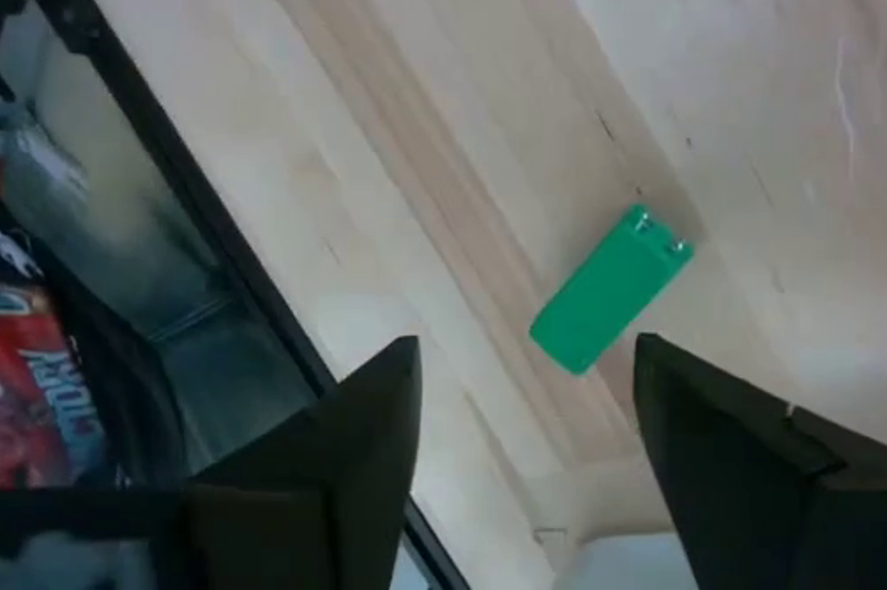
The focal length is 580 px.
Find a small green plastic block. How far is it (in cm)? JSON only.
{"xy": [638, 257], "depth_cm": 12.6}
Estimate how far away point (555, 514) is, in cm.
18.5
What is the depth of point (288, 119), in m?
0.18
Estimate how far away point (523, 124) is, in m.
0.14
